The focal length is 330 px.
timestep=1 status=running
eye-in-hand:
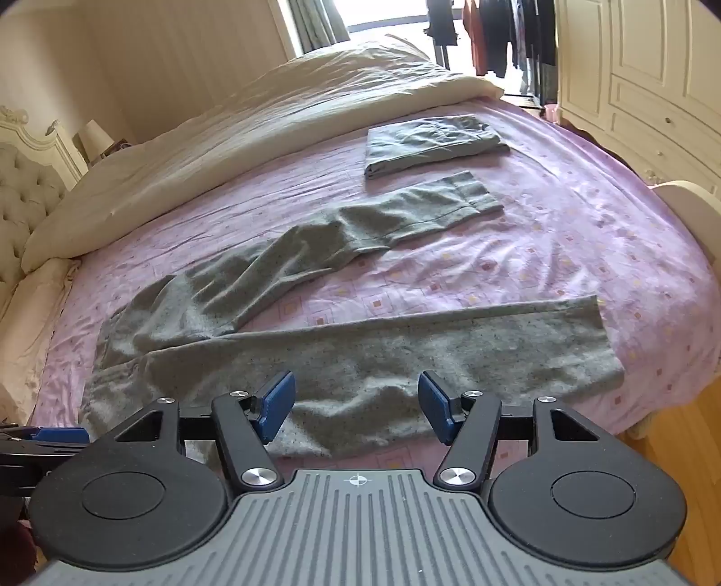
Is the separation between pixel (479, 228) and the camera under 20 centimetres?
no
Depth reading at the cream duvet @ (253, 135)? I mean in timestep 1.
89.8 centimetres
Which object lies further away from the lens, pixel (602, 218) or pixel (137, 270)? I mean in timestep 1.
pixel (137, 270)
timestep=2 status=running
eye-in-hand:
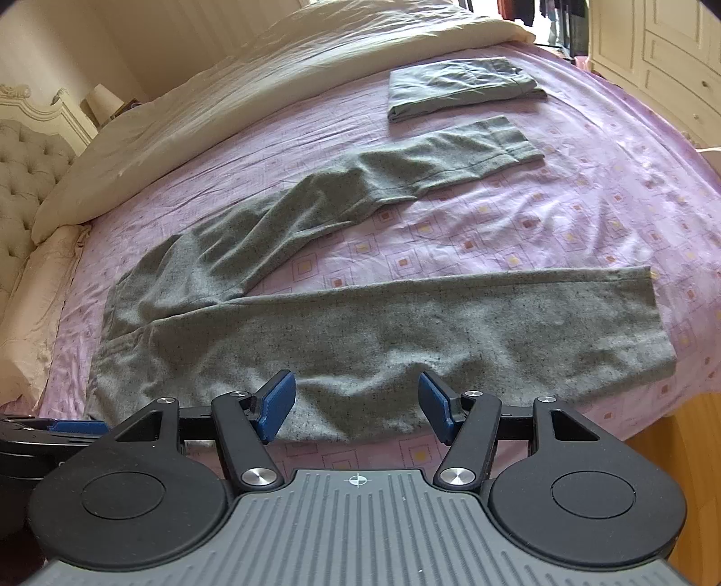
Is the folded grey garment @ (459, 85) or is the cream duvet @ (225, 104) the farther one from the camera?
the cream duvet
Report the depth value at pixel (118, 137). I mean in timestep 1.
191.5 centimetres
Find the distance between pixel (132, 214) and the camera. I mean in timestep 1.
83.3 centimetres
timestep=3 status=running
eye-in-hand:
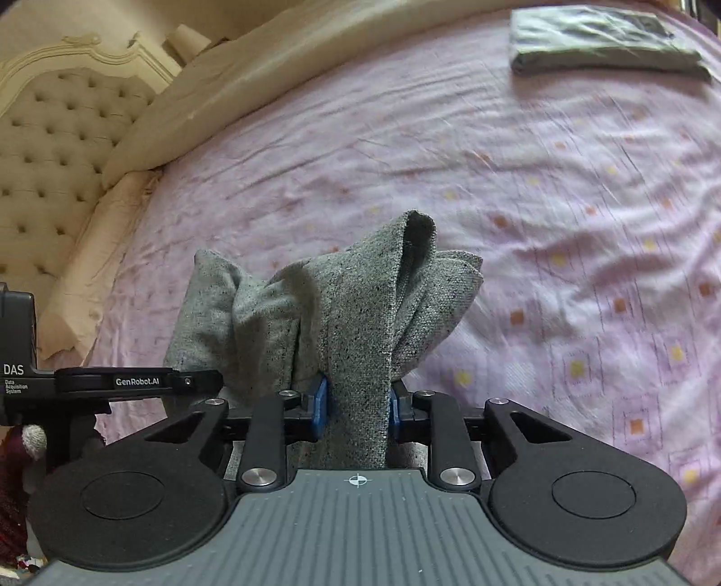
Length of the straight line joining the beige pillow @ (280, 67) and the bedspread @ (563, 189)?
68.6 centimetres
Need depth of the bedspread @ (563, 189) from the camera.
23.9 centimetres
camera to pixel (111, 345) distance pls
54.3 centimetres
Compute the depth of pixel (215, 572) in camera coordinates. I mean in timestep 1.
3.4 centimetres
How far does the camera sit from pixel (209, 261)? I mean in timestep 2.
48.0 centimetres
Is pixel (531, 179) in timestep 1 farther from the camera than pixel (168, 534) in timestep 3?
yes
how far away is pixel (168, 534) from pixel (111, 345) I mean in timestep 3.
69.5 centimetres
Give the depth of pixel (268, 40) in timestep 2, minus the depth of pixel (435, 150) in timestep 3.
67.0 centimetres
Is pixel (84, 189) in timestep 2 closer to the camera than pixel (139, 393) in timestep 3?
no
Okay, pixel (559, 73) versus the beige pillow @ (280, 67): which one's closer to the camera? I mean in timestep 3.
pixel (559, 73)
